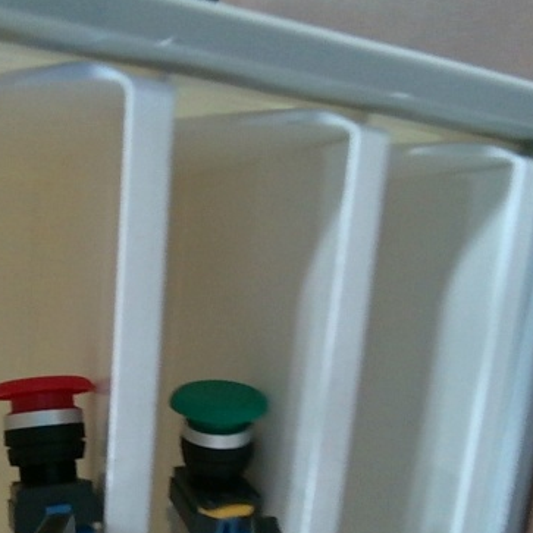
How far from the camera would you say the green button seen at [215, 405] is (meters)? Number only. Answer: 0.22
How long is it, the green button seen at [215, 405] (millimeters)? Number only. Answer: 36
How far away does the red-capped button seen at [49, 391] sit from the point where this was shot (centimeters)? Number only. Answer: 20
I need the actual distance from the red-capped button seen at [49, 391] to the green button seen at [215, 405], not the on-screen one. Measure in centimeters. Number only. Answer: 6
